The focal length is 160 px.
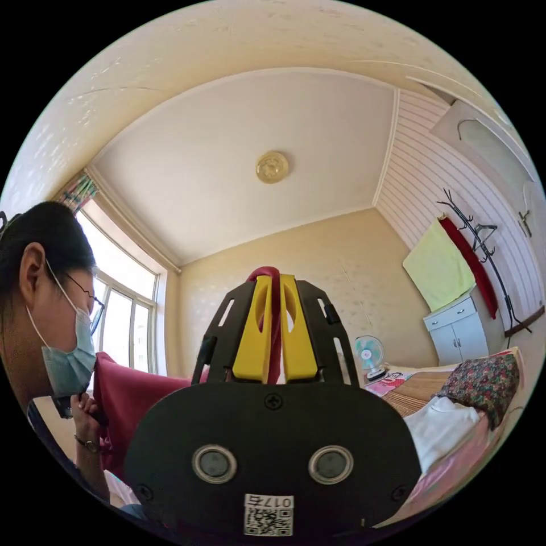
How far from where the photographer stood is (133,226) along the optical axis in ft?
7.098

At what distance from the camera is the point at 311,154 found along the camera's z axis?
6.198ft

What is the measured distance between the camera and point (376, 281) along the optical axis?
2.514 metres

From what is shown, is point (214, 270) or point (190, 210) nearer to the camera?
point (190, 210)

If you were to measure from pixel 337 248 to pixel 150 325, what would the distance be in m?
3.896

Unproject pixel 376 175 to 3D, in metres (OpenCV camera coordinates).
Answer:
(1.930, -1.941, 2.244)

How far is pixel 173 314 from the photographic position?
2868 millimetres

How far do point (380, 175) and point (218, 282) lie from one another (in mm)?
3832

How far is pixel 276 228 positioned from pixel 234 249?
3.295 ft

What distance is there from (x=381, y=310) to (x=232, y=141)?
3.384 meters

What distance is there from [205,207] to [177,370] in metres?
2.946

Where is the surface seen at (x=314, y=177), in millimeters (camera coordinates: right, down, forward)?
(676, -1651, 2232)

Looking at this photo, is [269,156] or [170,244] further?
[170,244]

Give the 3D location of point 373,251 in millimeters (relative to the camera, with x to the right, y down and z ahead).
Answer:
(1928, -534, 2699)

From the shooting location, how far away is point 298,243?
3.038 meters

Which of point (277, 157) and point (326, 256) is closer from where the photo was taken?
point (277, 157)

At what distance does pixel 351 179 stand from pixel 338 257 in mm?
1455

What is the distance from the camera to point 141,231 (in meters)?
2.387

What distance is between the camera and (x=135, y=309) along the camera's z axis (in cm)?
228.0

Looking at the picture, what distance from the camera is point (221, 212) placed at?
2547mm

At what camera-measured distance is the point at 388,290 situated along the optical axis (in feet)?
7.915
